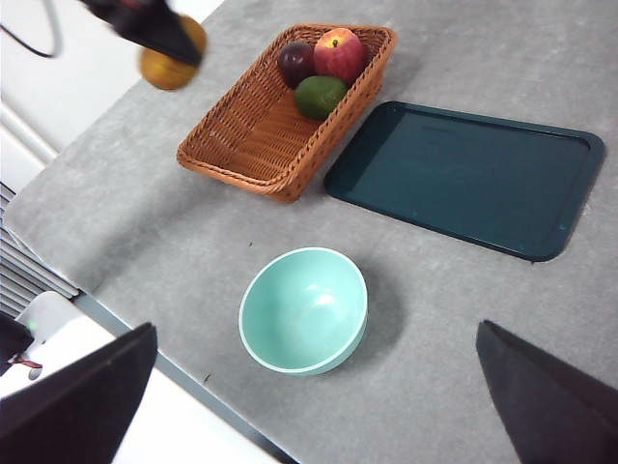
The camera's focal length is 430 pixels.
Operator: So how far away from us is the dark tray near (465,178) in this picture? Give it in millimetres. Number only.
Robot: 471
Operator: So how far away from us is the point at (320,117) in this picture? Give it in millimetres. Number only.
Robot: 564
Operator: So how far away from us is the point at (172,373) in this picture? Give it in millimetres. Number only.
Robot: 456
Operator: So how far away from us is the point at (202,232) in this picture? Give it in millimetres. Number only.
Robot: 554
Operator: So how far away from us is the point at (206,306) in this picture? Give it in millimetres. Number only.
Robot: 486
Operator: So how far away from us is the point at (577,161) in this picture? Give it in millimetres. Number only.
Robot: 439
